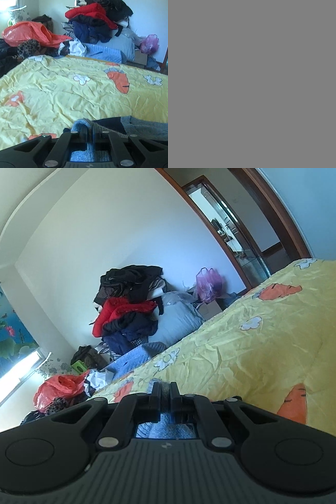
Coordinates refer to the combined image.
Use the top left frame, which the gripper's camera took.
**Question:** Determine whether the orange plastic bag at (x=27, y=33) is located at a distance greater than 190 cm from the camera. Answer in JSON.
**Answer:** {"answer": false}

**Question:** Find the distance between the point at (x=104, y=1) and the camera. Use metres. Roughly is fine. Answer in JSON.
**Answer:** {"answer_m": 1.49}

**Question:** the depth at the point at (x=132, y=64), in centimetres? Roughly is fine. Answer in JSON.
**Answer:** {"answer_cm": 183}

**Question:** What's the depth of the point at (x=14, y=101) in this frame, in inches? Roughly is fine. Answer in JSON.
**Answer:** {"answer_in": 16}

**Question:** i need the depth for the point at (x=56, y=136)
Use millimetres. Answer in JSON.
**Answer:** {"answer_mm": 295}

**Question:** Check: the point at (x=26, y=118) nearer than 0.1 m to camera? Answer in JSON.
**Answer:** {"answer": false}

